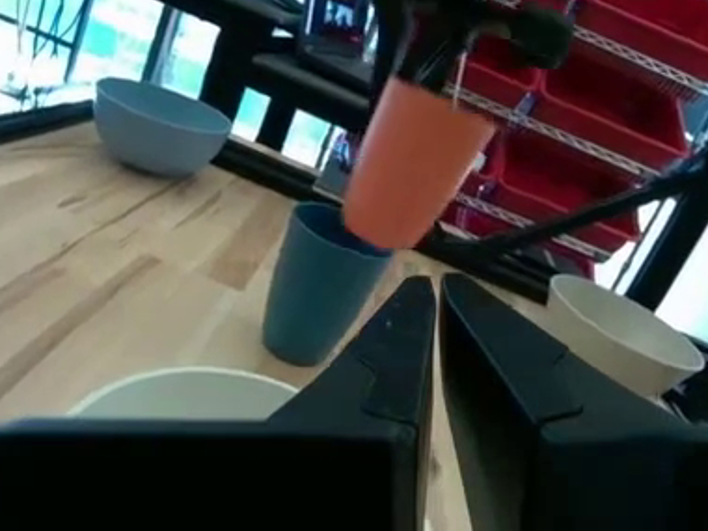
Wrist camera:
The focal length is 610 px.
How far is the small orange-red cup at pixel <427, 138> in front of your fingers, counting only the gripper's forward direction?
about 27.9 centimeters
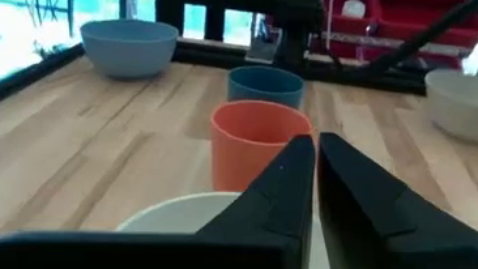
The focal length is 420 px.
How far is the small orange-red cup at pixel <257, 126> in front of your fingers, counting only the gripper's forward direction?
about 29.9 centimeters
